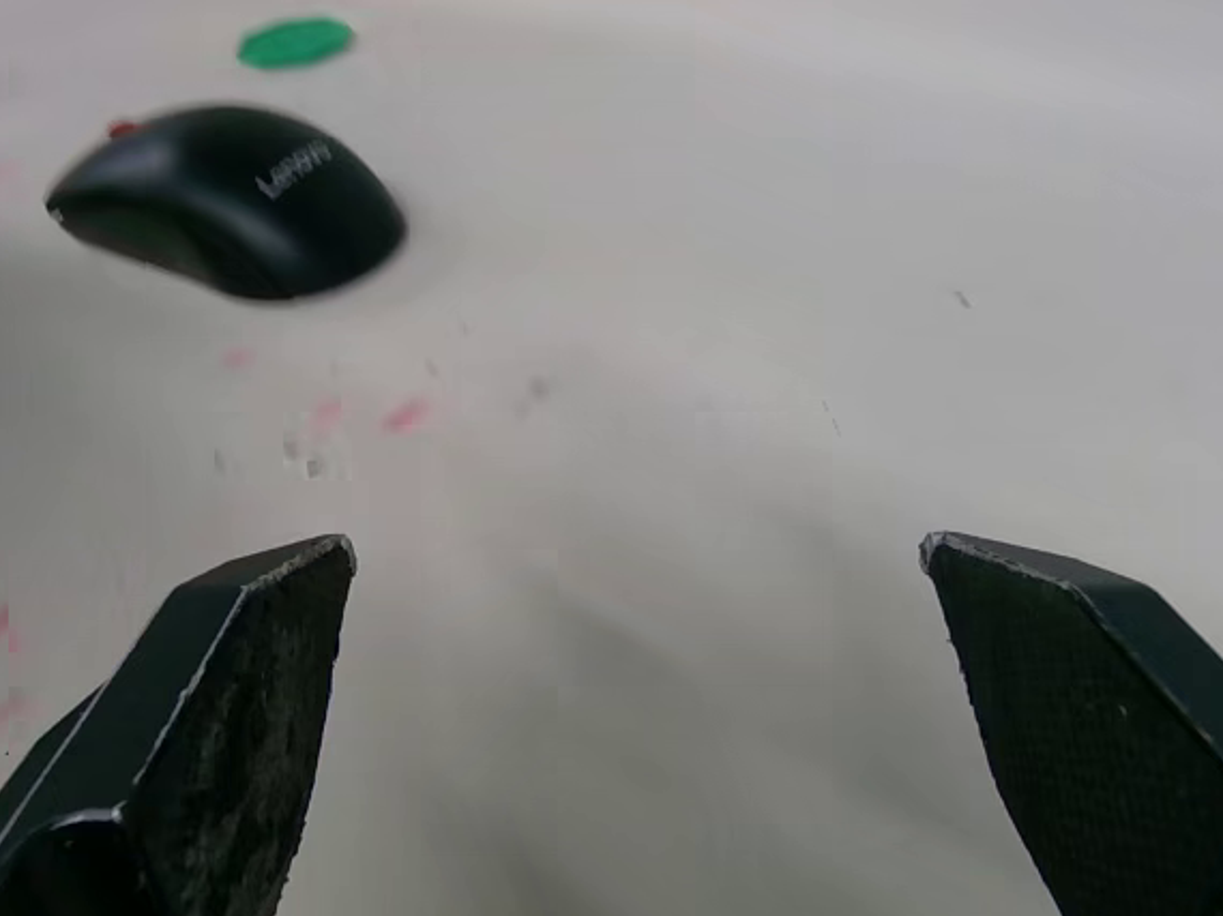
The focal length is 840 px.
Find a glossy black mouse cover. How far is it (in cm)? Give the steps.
Position in the image: (245, 202)
Edge pixels: (100, 148), (389, 253)
Span in pixels = √((389 − 100)² + (253 − 148)²) = 307 px
True span ≈ 8.9 cm
Distance = focal length × true span ÷ span in pixels = 840 × 8.9 ÷ 307 = 24.4 cm
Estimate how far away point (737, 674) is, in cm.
13.5
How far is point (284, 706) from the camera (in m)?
0.077
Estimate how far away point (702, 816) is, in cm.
11.9
